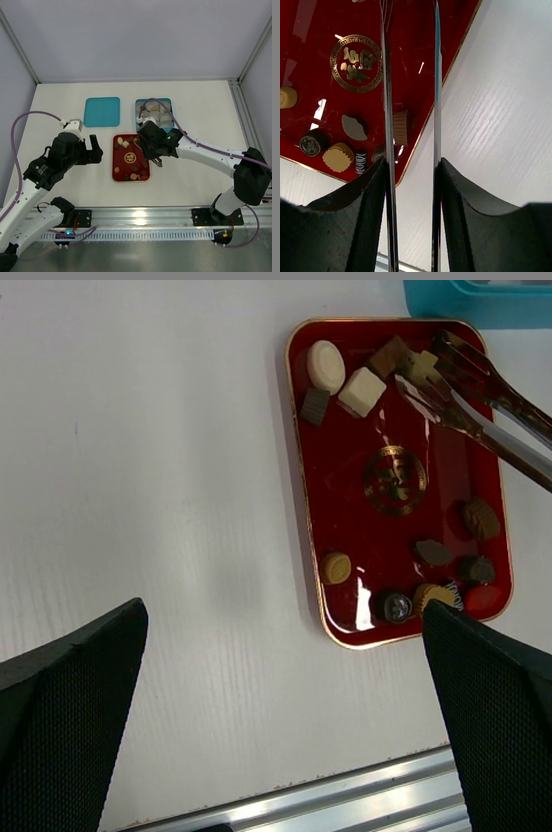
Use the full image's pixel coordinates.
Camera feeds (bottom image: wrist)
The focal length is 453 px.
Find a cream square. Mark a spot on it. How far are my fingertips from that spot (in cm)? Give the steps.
Where the fingertips would meet: at (283, 613), depth: about 14.9 cm
Cream square: at (361, 391), depth: about 32.7 cm
Forward = object depth - fingertip depth = 32.7 - 14.9 = 17.8 cm
Right of the fingertips: about 5.2 cm
Down from the fingertips: about -13.9 cm
Total distance = sqrt(forward^2 + right^2 + down^2) = sqrt(17.8^2 + 5.2^2 + (-13.9)^2) = 23.2 cm
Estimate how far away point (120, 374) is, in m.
0.30
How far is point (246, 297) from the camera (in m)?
0.32
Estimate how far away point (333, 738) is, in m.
0.34
